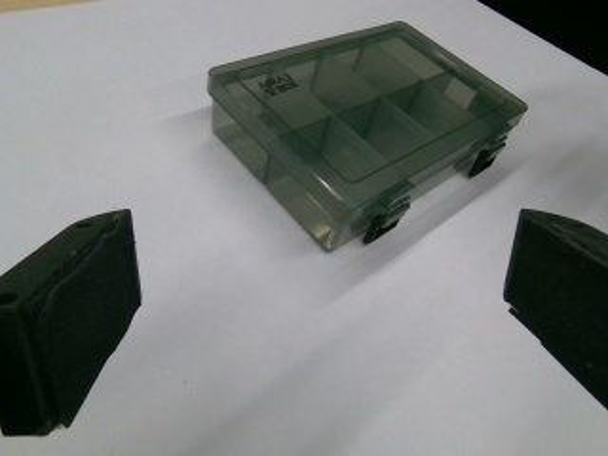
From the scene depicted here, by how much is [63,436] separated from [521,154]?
37.2 centimetres

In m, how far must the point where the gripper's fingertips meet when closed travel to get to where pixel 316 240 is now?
0.137

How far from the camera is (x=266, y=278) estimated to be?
227 mm

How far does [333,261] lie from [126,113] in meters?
0.178

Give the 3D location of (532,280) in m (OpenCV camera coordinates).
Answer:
(0.049, 0.011, 0.089)

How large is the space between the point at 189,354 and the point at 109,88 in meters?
0.211

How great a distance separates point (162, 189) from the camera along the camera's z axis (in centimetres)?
25.1

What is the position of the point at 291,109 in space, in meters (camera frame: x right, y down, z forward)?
(-0.008, -0.073, 0.253)

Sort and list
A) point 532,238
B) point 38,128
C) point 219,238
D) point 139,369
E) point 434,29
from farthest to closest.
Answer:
point 434,29
point 38,128
point 219,238
point 139,369
point 532,238

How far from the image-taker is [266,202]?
10.27 inches

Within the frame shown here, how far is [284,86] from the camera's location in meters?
0.266

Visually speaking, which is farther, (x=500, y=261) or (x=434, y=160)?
(x=500, y=261)

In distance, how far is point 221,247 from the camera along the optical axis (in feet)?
0.766

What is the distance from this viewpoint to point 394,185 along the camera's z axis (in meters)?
0.229

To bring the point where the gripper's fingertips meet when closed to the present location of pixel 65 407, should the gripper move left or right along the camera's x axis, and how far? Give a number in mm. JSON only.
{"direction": "left", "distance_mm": 46}

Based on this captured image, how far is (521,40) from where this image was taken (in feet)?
1.668

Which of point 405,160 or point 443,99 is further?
point 443,99

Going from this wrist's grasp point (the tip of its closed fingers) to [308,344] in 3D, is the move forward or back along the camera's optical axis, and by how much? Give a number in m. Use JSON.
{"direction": "forward", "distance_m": 0.097}

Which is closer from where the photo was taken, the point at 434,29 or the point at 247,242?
the point at 247,242

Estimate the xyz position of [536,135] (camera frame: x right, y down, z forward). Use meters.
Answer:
(0.213, -0.084, 0.379)

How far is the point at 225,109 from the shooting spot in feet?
0.836

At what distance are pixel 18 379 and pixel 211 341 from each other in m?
0.143

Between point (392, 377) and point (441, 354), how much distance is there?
0.033m

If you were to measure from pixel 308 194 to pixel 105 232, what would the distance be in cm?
15.1

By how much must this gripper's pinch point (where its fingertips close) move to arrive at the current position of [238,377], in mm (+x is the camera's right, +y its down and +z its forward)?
(-38, 68, 80)

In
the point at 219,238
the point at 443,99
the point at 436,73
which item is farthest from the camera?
the point at 436,73

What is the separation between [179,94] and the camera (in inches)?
12.18
